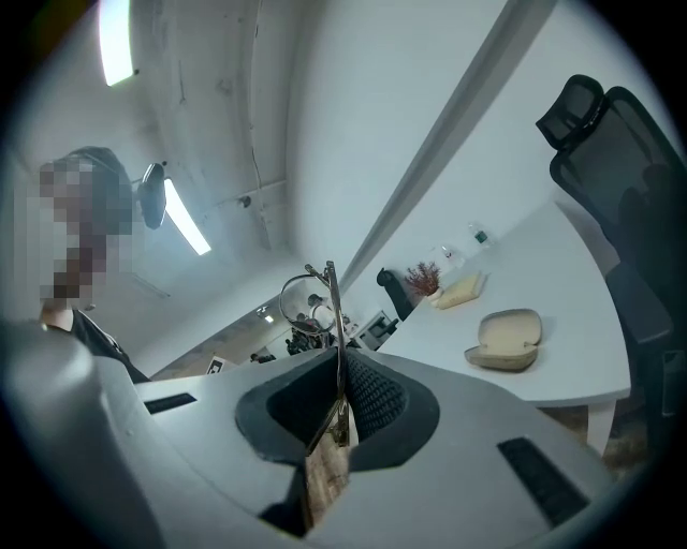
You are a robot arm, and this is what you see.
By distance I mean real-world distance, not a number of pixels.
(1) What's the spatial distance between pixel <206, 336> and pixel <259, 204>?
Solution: 249 centimeters
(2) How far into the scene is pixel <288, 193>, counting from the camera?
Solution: 228 centimeters
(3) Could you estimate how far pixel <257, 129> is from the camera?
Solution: 128 centimeters
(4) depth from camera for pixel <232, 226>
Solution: 227 centimeters
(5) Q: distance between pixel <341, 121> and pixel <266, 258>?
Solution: 281 centimeters
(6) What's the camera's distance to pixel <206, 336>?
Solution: 228 centimeters
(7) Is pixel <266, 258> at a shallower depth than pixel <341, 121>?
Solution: no
